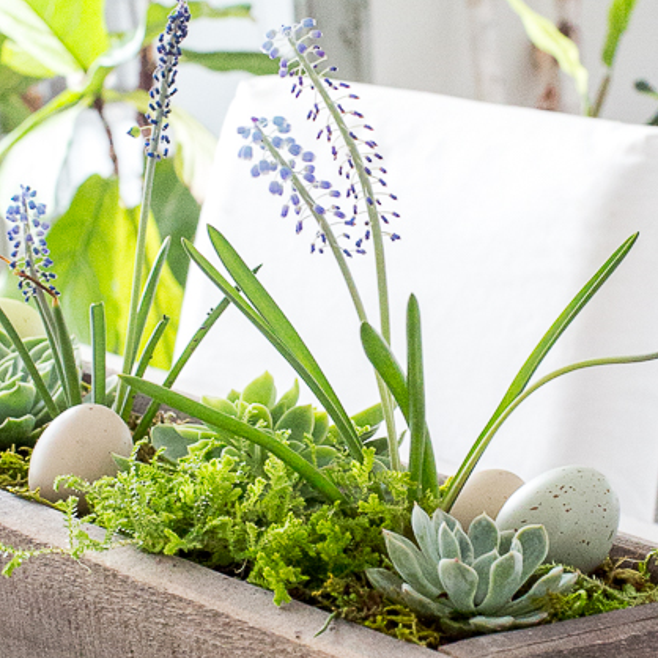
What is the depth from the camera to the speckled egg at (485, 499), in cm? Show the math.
Edges: (511, 471), (463, 527)
Physical size parallel to the image plane ≈ 3.1 cm
Size in the image = √((511 - 463)² + (527 - 471)²) = 74 px
Focal length ≈ 2160 px
Depth = focal length · physical size / size in the image = 2160 · 3.1 / 74 = 90.5 cm
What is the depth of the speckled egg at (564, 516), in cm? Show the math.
Edges: (507, 498), (607, 556)
Physical size parallel to the image plane ≈ 4.6 cm
Size in the image = √((607 - 507)² + (556 - 498)²) = 116 px
Depth = focal length · physical size / size in the image = 2160 · 4.6 / 116 = 85.7 cm
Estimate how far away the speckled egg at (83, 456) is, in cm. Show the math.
Edges: (28, 479), (131, 434)
Physical size parallel to the image plane ≈ 5.1 cm
Size in the image = √((131 - 28)² + (479 - 434)²) = 112 px
Depth = focal length · physical size / size in the image = 2160 · 5.1 / 112 = 98.4 cm
